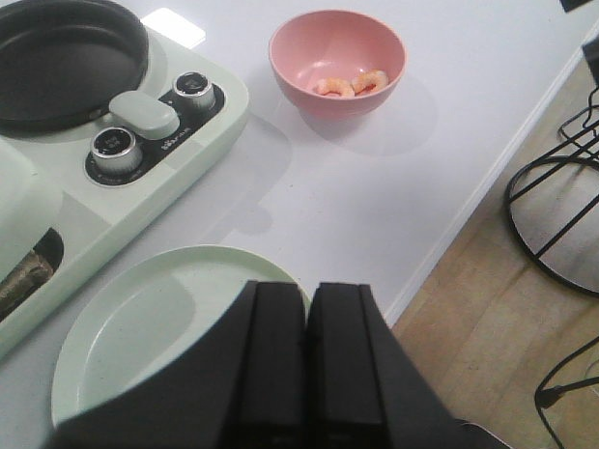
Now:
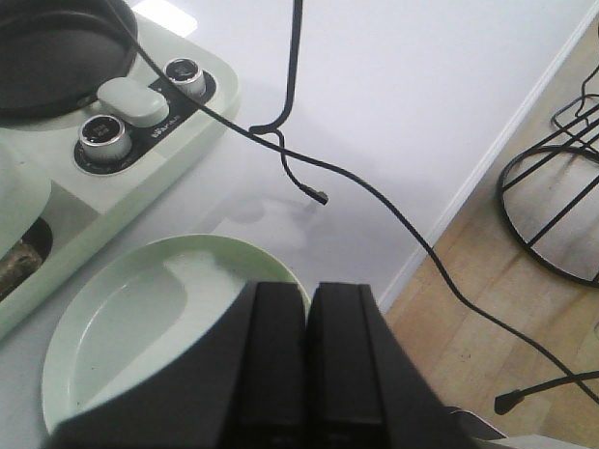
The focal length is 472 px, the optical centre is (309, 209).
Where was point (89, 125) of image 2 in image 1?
[101, 137]
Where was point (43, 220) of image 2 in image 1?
[55, 231]
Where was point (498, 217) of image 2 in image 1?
[505, 228]
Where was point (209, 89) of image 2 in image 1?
[218, 102]
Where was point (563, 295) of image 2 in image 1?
[572, 307]
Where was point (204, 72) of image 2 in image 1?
[213, 86]
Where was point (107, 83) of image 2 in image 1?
[119, 96]
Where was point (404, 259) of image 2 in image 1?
[412, 269]
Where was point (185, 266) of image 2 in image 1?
[194, 277]
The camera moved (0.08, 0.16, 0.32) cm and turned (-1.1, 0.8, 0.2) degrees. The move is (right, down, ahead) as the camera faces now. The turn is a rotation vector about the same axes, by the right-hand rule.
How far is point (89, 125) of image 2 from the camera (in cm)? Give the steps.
In image 1: (101, 137)
Lens distortion: small
With the camera's turn undone = (101, 137) rotated by (1.1, -0.8, -0.2) degrees = (92, 128)
Parallax in x = 92 - 89 = 3 px, too small to triangulate
Estimated depth ≈ 35.3 cm
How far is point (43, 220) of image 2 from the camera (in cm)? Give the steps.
In image 1: (55, 231)
Lens distortion: small
With the camera's turn undone = (55, 231) rotated by (1.1, -0.8, -0.2) degrees = (47, 223)
Parallax in x = 47 - 43 = 4 px, too small to triangulate
Estimated depth ≈ 33.2 cm
